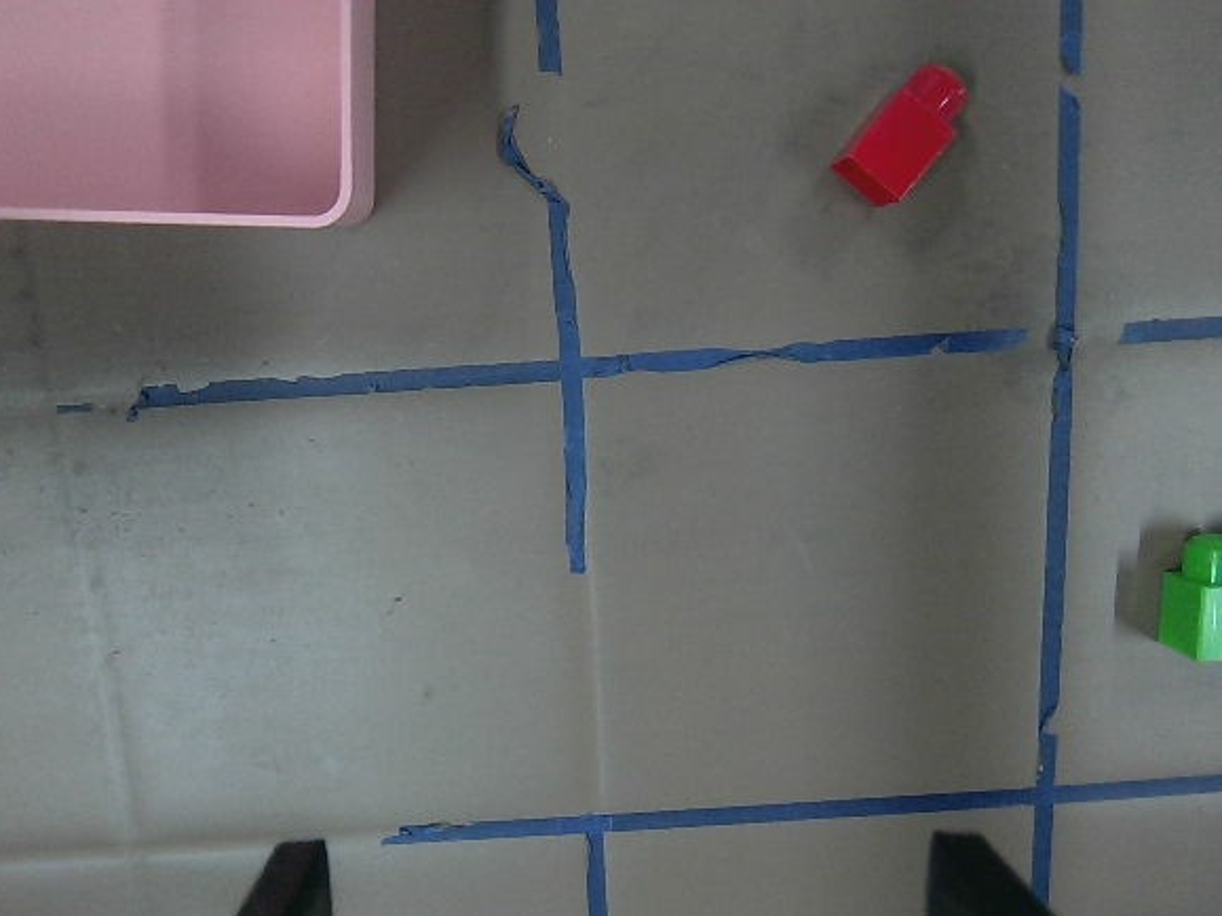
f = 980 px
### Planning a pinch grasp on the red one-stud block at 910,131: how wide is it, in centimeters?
about 3.2 centimeters

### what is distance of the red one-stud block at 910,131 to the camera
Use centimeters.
about 42.5 centimeters

